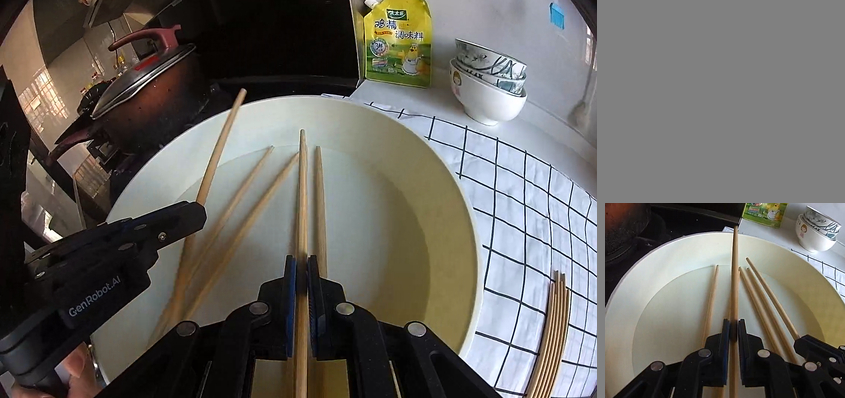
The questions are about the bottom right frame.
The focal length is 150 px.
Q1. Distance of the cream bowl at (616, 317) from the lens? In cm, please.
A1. 11.6 centimeters.

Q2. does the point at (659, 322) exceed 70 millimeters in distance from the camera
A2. Yes.

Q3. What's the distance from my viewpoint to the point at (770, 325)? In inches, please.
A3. 7.4 inches.

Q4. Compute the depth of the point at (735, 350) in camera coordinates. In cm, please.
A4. 11.9 centimeters.

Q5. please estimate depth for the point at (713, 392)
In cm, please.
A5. 13.4 centimeters.

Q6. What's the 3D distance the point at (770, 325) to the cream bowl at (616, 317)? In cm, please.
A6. 17.6 centimeters.

